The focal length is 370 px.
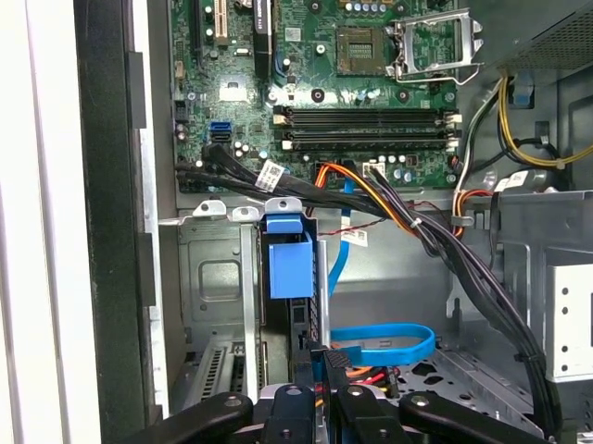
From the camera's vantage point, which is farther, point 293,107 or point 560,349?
point 293,107

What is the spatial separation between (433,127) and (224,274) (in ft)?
0.73

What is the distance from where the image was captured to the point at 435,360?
0.31 metres

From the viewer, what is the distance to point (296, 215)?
0.17 metres

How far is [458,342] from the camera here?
0.34 m

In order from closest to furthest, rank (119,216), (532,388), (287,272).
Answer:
1. (119,216)
2. (287,272)
3. (532,388)

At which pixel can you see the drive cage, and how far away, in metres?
(218, 278), 0.323 metres

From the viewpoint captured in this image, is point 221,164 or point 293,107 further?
point 293,107

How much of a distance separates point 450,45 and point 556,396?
27.9 centimetres

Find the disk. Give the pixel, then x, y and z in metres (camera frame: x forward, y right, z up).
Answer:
(289, 264), at (0.175, -0.002, -0.018)

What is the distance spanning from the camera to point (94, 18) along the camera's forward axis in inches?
5.72

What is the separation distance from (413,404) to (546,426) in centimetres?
16.3

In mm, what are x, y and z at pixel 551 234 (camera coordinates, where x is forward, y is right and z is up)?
(227, 161, -5)

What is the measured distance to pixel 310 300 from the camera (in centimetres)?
18.3

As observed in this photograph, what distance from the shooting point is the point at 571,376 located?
188mm

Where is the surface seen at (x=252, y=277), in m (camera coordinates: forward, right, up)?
(0.176, -0.020, -0.024)

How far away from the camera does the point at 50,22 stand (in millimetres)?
305

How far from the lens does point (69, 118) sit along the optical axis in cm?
31.0

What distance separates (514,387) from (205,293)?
0.826ft
